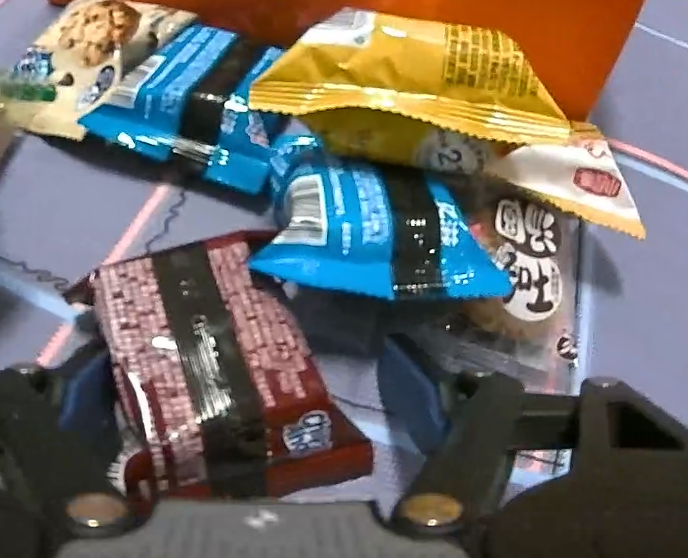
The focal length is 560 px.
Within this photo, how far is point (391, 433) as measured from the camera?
159mm

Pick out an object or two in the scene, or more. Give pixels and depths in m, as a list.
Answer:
- yellow bag (418, 87): 0.157 m
- maroon packet (227, 370): 0.120 m

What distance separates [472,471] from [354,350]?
10.2cm

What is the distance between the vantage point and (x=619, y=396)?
0.09 metres

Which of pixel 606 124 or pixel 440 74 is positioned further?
pixel 606 124

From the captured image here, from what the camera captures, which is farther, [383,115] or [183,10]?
[183,10]

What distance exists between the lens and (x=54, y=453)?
0.07m

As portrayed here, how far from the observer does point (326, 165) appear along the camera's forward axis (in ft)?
0.55

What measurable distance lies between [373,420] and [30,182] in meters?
0.15

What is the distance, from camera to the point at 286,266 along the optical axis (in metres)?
0.14

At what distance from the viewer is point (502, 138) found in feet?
0.50

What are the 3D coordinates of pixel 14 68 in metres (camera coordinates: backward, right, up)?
(-0.202, -0.139, 0.087)

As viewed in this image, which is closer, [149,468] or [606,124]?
[149,468]

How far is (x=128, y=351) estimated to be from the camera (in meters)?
0.12

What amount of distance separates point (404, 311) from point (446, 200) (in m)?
0.04

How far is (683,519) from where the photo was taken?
0.05 meters

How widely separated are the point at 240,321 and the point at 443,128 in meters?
0.08

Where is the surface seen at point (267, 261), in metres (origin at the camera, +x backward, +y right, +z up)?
(-0.136, -0.018, 0.004)
